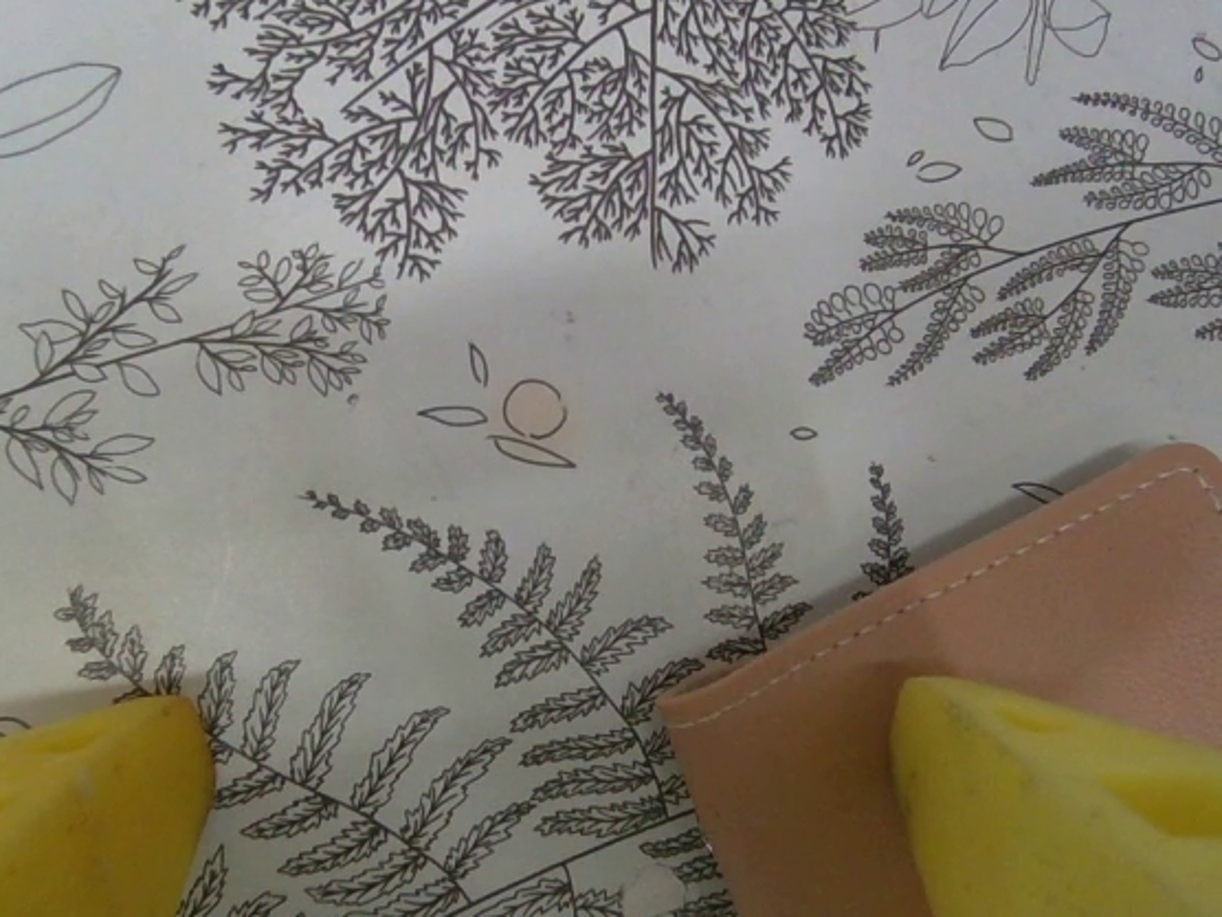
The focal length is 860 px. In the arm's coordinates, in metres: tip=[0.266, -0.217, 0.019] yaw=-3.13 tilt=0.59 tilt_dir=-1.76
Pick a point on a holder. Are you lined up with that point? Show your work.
Holder: pixel (871, 682)
Spot straight below the gripper: (535, 718)
Offset right in the image ~ 0.037 m
Offset up in the image ~ 0.005 m
Image right, in the arm's axes = (cos(yaw), sin(yaw)) = (cos(-3.13), sin(-3.13)) = (-1.000, -0.012)
Image up, in the arm's axes = (-sin(yaw), cos(yaw)) = (0.012, -1.000)
Move = offset right * image right + offset up * image up = 0.037 * (-1.000, -0.012) + 0.005 * (0.012, -1.000) = (-0.037, -0.005) m
Goal = tip + move = (0.266, -0.217) + (-0.037, -0.005) = (0.229, -0.222) m
Length of the move = sqrt((-0.037)**2 + (-0.005)**2) = 0.037 m
Lined up (within 0.02 m)? 0.037 >= 0.02, so no
